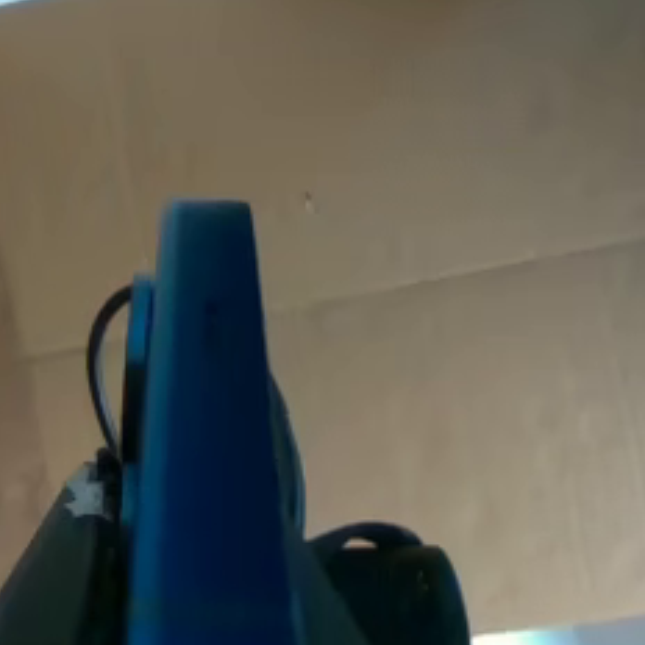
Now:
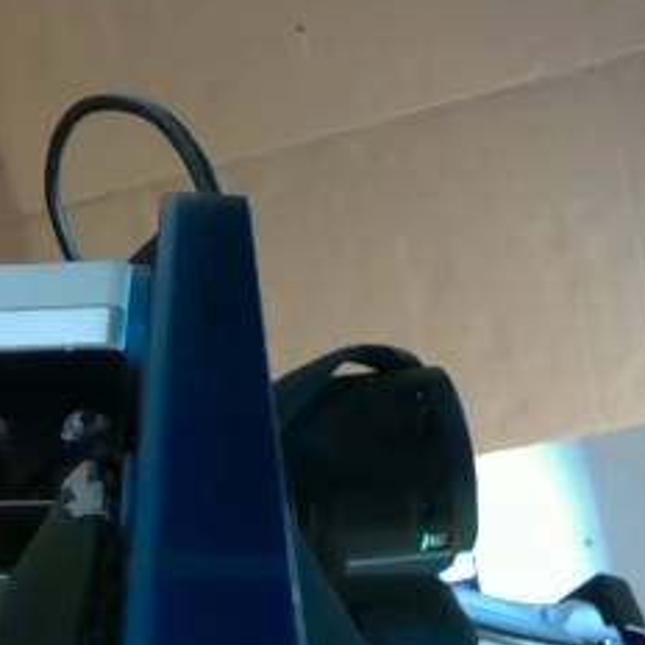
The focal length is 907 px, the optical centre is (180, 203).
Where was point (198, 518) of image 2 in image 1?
on the gripper
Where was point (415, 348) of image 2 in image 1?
[415, 527]
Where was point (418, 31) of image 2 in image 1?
[419, 207]
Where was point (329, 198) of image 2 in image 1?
[327, 362]
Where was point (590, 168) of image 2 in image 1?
[582, 349]
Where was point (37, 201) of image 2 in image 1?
[42, 344]
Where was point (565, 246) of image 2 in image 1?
[557, 425]
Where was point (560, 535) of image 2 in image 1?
out of view
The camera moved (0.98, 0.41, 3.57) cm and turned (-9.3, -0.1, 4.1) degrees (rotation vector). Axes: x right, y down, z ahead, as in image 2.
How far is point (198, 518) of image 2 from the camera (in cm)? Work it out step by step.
Match in image 1: it moves with the camera, so can't triangulate
Depth by eye ≈ 7.1 cm
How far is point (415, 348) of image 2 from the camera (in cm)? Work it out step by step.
Match in image 1: (415, 527)
Lens distortion: small
Corrected for the turn = (415, 527) rotated by (9.3, 0.1, -4.1) degrees = (423, 352)
Parallax in x = 423 - 415 = 8 px, too small to triangulate
Depth by eye ≈ 100.9 cm
